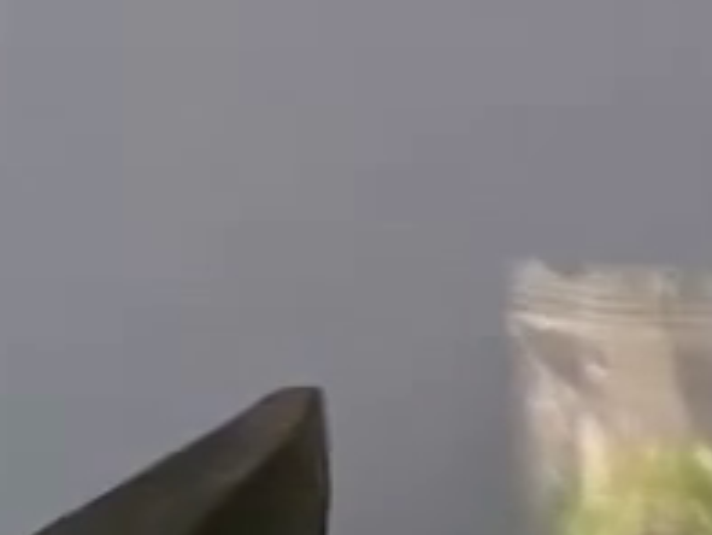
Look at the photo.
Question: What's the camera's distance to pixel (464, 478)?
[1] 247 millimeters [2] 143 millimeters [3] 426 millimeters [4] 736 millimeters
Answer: [2]

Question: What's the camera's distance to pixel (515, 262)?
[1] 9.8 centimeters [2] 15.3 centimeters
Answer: [2]

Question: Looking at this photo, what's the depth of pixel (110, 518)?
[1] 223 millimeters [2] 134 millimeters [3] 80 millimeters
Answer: [3]

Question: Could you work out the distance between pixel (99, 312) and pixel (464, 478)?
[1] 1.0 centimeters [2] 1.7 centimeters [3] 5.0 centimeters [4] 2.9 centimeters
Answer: [3]

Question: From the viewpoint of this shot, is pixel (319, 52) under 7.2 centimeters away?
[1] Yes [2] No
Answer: [2]

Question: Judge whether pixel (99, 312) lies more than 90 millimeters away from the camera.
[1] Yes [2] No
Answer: [1]

